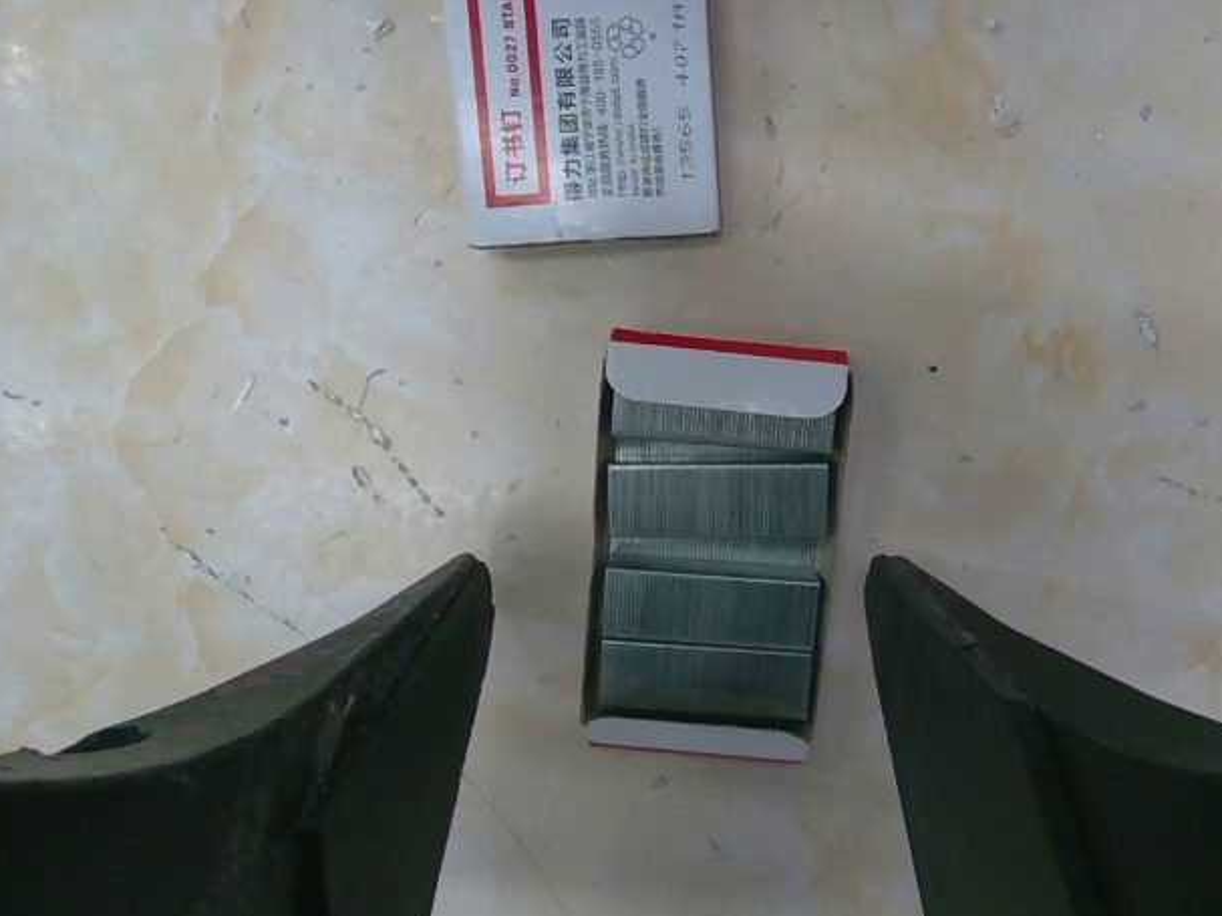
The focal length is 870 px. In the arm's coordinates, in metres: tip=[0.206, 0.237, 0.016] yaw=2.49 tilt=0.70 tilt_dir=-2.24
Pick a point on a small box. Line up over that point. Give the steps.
Small box: at (576, 35)
Where the gripper would land: (682, 572)
Error right in the picture ≈ -0.016 m
Error up in the picture ≈ 0.086 m
Picture right, in the arm's axes = (cos(yaw), sin(yaw)) = (cos(2.49), sin(2.49)) = (-0.795, 0.606)
Picture up, in the arm's axes = (-sin(yaw), cos(yaw)) = (-0.606, -0.795)
Move = error right × picture right + error up × picture up = -0.016 × (-0.795, 0.606) + 0.086 × (-0.606, -0.795) = (-0.039, -0.078) m
Target = tip + move = (0.206, 0.237) + (-0.039, -0.078) = (0.167, 0.159) m
Distance to move = √((-0.039)² + (-0.078)²) = 0.087 m
Lined up before the move (within 0.02 m)? 0.087 ≥ 0.02, so no
